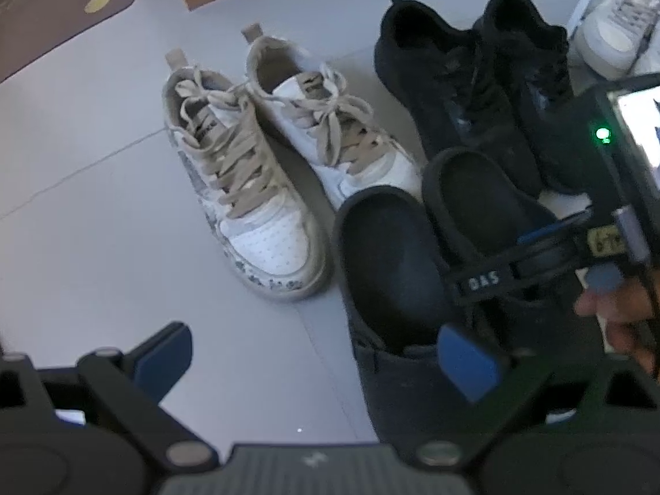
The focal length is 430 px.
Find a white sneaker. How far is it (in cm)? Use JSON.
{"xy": [304, 97], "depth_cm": 40.9}
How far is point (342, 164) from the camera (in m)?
0.403
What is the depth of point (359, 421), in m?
0.382
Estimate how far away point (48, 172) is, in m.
0.522
